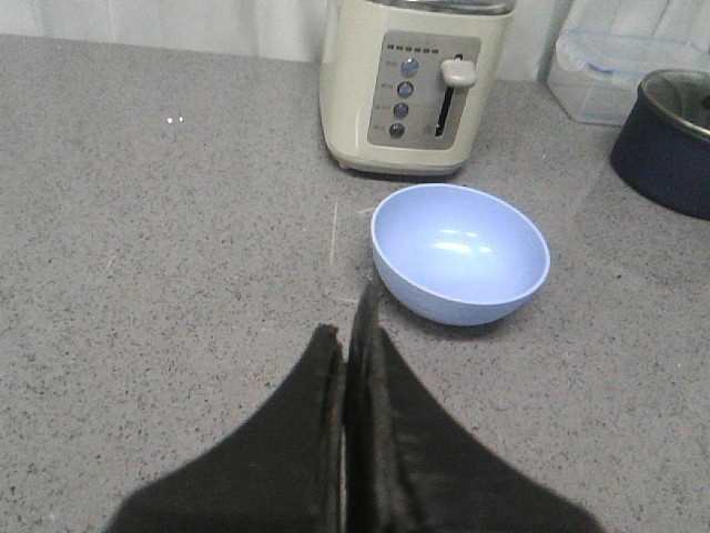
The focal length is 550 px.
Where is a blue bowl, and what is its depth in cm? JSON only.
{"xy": [462, 258], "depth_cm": 45.3}
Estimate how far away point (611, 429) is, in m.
0.364
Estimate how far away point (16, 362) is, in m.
0.347
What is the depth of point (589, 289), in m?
0.463
